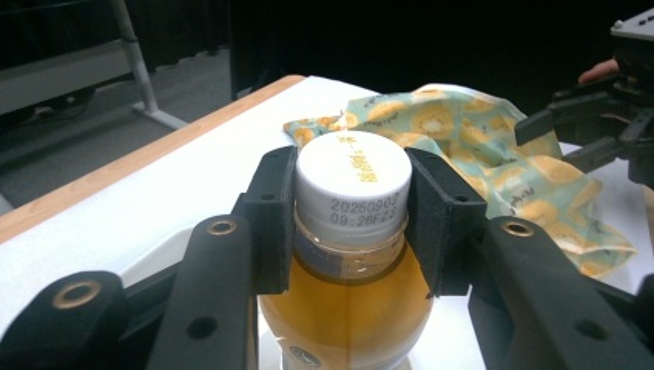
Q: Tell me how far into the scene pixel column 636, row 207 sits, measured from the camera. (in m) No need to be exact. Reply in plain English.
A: Roughly 0.4 m from the viewpoint.
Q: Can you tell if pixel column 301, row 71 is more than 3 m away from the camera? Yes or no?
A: no
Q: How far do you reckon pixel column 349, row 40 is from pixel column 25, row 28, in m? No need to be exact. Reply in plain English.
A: It comes to 1.5 m.
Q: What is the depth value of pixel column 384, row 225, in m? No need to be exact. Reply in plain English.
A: Roughly 0.1 m from the viewpoint.
